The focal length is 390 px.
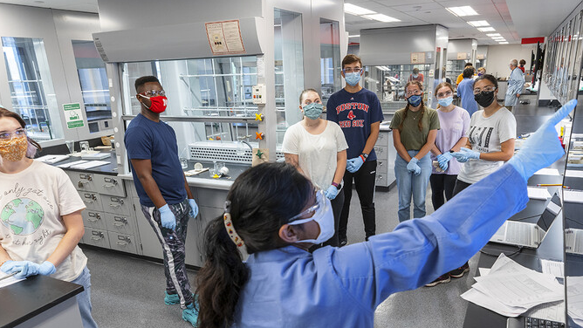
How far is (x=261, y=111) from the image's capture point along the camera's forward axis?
129 inches

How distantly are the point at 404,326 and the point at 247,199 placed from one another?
2.07m

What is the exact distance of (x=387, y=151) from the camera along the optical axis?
5.17 metres

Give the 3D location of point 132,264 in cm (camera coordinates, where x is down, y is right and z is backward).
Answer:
(95, -149, -377)

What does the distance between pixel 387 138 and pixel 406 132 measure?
1.71 metres

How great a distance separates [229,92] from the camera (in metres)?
3.56

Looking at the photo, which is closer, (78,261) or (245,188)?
(245,188)

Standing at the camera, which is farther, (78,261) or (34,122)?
(34,122)

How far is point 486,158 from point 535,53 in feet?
53.9

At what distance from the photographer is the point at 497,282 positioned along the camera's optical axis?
1495mm

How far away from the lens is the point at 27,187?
1831mm

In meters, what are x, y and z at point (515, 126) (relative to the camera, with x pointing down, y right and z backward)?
(-0.26, 1.55, -2.63)

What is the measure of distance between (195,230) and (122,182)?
31.2 inches

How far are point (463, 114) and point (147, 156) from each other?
257 centimetres

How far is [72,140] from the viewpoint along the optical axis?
5482mm

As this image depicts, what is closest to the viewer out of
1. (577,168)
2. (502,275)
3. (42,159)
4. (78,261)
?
(577,168)

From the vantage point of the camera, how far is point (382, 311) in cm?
271

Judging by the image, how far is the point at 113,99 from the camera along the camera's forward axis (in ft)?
12.1

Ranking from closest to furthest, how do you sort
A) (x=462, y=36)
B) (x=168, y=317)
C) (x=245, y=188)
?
(x=245, y=188) < (x=168, y=317) < (x=462, y=36)

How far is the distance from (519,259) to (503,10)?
21.1ft

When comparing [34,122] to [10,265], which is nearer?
[10,265]

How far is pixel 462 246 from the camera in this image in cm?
89

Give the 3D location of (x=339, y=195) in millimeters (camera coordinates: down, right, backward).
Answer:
(259, 392, -3161)
